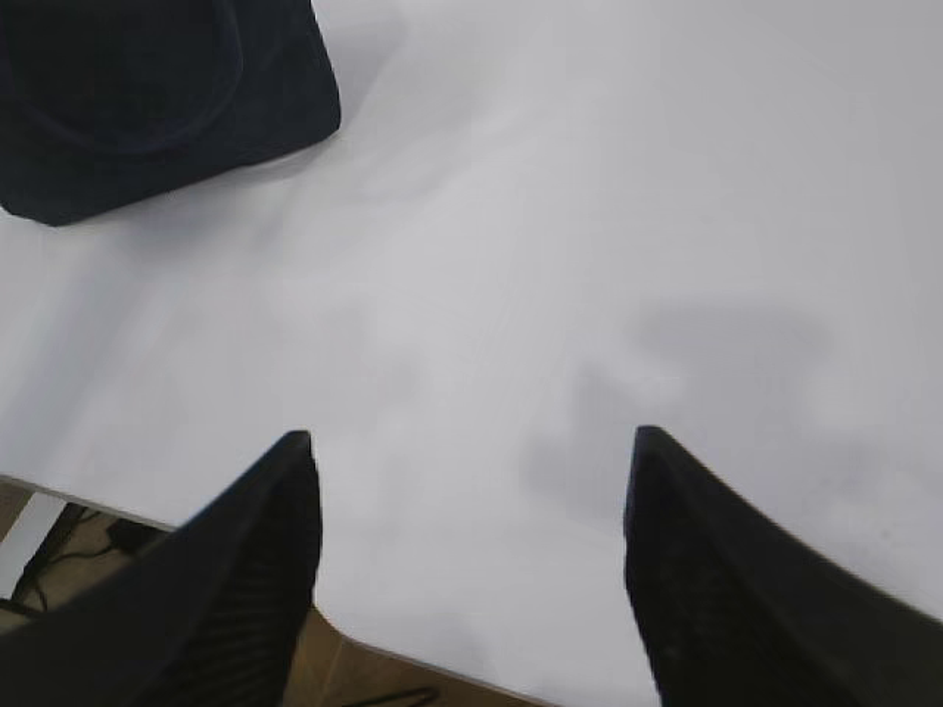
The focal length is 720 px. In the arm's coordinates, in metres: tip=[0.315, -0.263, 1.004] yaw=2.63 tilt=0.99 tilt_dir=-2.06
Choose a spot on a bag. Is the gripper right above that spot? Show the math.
Bag: pixel (83, 140)
Spot straight below the gripper: (480, 674)
Error right in the picture ≈ -0.228 m
Error up in the picture ≈ 0.285 m
Picture right, in the arm's axes = (cos(yaw), sin(yaw)) = (cos(2.63), sin(2.63)) = (-0.872, 0.490)
Picture up, in the arm's axes = (-sin(yaw), cos(yaw)) = (-0.490, -0.872)
Move = error right * picture right + error up * picture up = -0.228 * (-0.872, 0.490) + 0.285 * (-0.490, -0.872) = (0.059, -0.360) m
Goal = tip + move = (0.315, -0.263) + (0.059, -0.360) = (0.374, -0.623) m
Length of the move = sqrt(0.059^2 + (-0.360)^2) = 0.365 m
Lined up (within 0.02 m)? 0.365 >= 0.02, so no
